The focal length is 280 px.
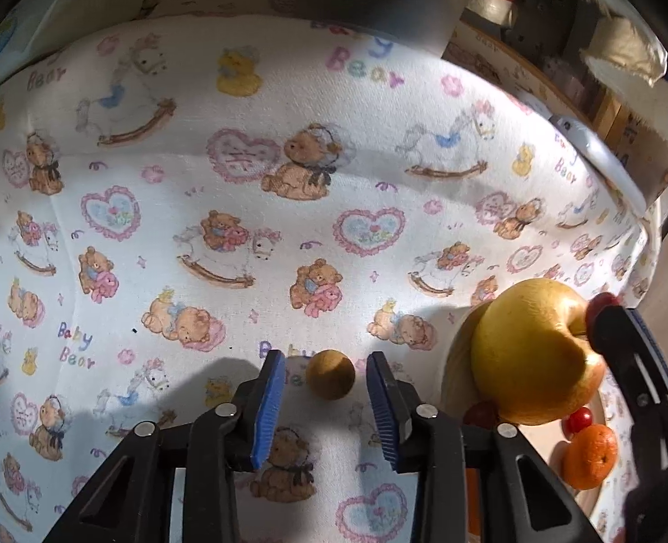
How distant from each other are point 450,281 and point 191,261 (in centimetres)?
15.9

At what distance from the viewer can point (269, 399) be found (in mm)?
85

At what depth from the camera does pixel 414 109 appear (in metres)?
0.09

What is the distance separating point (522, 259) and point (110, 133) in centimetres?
25.4

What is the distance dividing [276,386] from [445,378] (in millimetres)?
81

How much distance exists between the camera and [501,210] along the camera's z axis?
13.5 cm

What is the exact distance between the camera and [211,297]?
0.14m

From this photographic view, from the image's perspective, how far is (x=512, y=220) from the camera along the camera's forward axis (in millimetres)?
142

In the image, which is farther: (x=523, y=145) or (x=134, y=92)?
(x=523, y=145)

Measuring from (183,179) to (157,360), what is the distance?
0.09 meters

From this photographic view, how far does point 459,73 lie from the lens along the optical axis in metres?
0.08

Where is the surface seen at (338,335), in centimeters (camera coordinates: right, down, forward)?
(0.3, 3.6, 15.4)

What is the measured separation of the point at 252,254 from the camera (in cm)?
13.5

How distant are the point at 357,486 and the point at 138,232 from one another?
0.16m

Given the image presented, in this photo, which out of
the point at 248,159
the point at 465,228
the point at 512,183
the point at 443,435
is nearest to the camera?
the point at 443,435

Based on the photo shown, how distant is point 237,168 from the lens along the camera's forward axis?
10.0cm

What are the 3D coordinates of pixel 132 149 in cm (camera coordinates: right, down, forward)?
(-7.9, -5.0, 8.1)

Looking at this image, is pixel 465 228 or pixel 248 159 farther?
pixel 465 228

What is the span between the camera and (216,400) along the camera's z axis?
113 mm

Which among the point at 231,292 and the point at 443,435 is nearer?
the point at 443,435

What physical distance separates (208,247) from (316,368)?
0.256ft

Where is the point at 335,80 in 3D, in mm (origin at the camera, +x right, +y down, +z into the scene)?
(1, -65, 78)

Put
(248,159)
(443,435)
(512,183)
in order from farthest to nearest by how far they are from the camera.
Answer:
1. (512,183)
2. (248,159)
3. (443,435)
